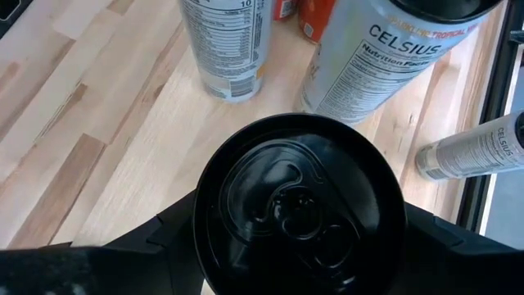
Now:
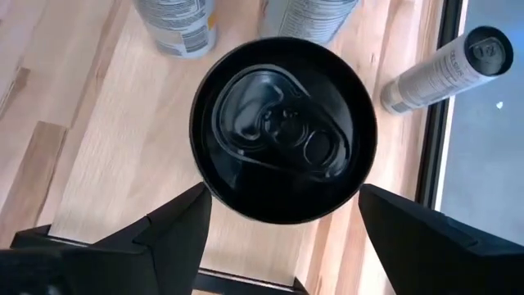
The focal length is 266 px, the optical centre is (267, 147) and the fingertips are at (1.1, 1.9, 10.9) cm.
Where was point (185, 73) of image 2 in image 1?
[226, 114]
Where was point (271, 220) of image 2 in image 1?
out of view
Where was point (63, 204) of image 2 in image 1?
[87, 224]
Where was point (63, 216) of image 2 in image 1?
[84, 236]
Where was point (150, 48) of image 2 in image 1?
[198, 87]
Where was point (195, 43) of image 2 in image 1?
[241, 89]
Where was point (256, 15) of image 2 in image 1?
[305, 72]
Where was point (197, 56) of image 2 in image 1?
[240, 100]
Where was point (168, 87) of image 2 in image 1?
[207, 126]
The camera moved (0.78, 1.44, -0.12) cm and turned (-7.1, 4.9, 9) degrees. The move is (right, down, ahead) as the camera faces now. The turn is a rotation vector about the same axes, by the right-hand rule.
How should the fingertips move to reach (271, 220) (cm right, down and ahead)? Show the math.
In image 1: out of view, so can't triangulate
Depth by eye: about 10.6 cm
Right of the camera = (x - centre x) * depth / focal length = (271 - 267) * 10.6 / 266 = 0.2 cm
Down from the camera = (y - centre y) * depth / focal length = (220 - 147) * 10.6 / 266 = 2.9 cm
From the fingertips = (right, down, depth) - fingertips = (0.2, 2.9, 10.6) - (1.1, 1.9, 10.9) = (-0.9, 1.0, -0.3) cm
If I closed now, would that point be between the fingertips? yes
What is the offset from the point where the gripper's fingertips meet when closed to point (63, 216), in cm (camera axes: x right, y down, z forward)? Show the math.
In image 1: (84, 236)
Lens distortion: small
Without the rotation = (84, 236) rotated by (7.1, -4.9, -9) degrees = (71, 235)
Disparity in y = 235 - 216 = 19 px
Pixels from centre = 235 - 147 = 88 px
Depth = (focal length * move down - pixels from centre * move ahead) / disparity = (266 * 1.44 - 88 * (-0.12)) / 19 = (383.04 - (-10.56)) / 19 = 393.6 / 19 = 20.7 cm
Right of the camera: about -16.1 cm
Down from the camera: about 5.5 cm
From the fingertips = (right, down, depth) - fingertips = (-16.1, 5.5, 20.7) - (1.1, 1.9, 10.9) = (-17.2, 3.6, 9.8) cm
If I closed now, would that point be between the fingertips? no
